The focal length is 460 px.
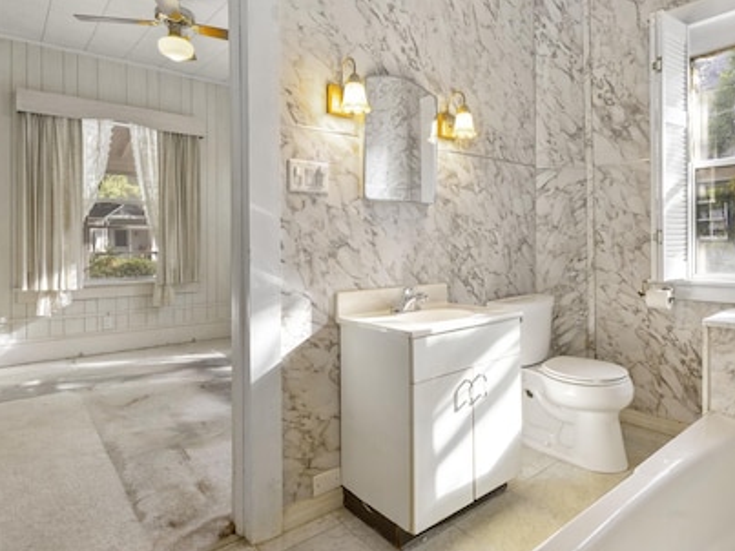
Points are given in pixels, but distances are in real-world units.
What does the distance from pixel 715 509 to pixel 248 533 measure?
1.63 m

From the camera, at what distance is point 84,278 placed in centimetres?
489

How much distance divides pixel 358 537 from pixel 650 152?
235 centimetres

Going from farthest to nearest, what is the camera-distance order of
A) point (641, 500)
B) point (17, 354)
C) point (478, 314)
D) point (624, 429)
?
point (17, 354) > point (624, 429) > point (478, 314) > point (641, 500)

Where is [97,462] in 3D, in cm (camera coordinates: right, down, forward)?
(-132, 93, 273)

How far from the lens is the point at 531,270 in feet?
9.23

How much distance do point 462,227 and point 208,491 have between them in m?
1.73

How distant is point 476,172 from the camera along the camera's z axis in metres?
2.52

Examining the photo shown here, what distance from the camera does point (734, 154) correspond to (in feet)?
6.99

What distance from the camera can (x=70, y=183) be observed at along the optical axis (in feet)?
15.4

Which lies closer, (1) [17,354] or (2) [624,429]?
(2) [624,429]

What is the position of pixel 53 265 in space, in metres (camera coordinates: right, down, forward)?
(-2.65, -0.12, 4.59)

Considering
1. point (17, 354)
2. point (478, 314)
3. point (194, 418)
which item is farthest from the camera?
point (17, 354)

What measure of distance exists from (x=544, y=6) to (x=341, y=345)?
243 centimetres

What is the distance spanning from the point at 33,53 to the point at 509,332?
4.86 m

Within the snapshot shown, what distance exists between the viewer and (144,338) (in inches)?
204

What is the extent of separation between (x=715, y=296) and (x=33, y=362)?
535cm

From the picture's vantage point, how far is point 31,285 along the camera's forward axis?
179 inches

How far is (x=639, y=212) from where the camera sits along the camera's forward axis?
2.42 m

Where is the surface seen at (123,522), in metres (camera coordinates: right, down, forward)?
(-0.94, 0.98, 2.15)

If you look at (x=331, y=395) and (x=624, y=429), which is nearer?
(x=331, y=395)

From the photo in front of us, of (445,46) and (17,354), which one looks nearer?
(445,46)

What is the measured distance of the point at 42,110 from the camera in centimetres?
451
